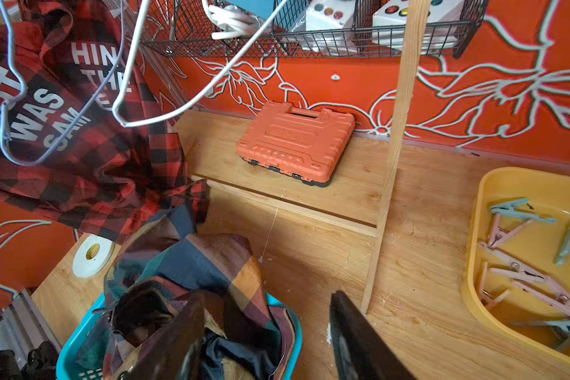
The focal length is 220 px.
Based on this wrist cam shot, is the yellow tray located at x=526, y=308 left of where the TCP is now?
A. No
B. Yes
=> A. No
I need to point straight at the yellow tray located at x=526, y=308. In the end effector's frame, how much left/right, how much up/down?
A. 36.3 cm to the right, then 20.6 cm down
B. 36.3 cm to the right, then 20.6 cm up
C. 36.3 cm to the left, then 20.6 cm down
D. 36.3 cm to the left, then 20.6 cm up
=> A. 36.3 cm to the right, then 20.6 cm down
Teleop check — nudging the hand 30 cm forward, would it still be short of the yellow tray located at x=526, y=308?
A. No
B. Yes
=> A. No
